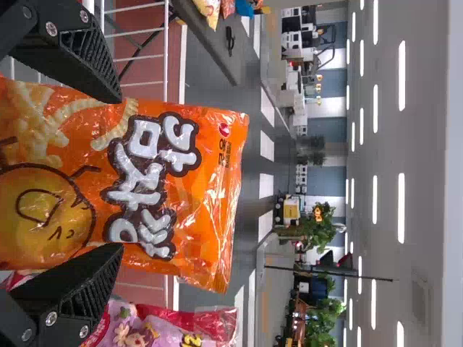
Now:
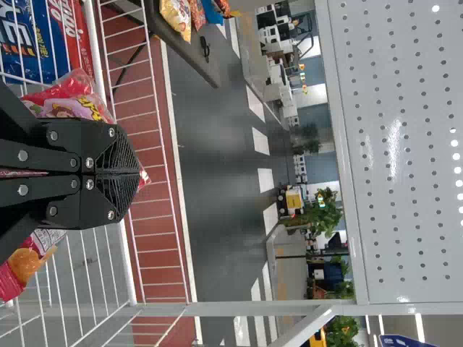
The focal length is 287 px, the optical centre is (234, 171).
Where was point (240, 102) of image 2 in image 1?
[253, 103]
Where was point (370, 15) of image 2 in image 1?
out of view
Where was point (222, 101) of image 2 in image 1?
[235, 99]
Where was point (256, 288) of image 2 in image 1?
[240, 295]
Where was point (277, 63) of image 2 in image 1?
[295, 69]
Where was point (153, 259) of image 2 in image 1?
hidden
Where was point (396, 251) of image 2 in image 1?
out of view
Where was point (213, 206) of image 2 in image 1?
hidden
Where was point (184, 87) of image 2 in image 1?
[198, 79]
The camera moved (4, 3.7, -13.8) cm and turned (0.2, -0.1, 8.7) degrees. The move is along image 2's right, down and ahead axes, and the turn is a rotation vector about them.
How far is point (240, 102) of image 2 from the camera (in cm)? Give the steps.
Match in image 1: (253, 103)
Lens distortion: small
With the camera's turn undone = (253, 103) rotated by (-0.2, 0.1, -8.7) degrees = (243, 102)
Disparity in x = 243 - 240 = 3 px, too small to triangulate
Depth by eye ≈ 510.4 cm
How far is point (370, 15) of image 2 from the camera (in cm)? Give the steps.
Match in image 1: out of view, so can't triangulate
Depth by eye ≈ 34.9 cm
